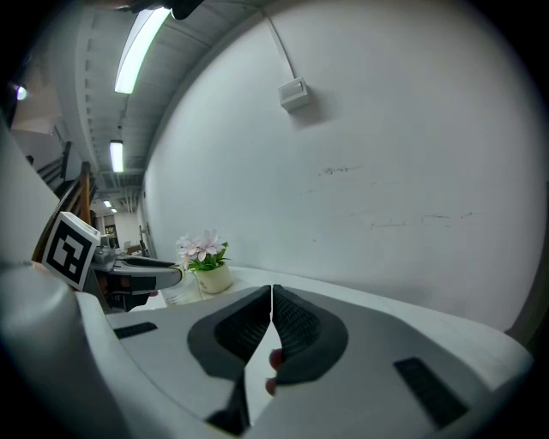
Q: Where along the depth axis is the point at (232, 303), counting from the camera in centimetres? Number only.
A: 7.4
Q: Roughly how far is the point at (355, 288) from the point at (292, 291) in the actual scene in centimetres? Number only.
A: 32.6
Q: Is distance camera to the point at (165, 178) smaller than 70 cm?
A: No.
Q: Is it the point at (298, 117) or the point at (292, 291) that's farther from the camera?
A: point at (298, 117)
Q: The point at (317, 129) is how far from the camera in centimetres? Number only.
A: 30.1
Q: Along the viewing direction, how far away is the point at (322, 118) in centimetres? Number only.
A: 28.7
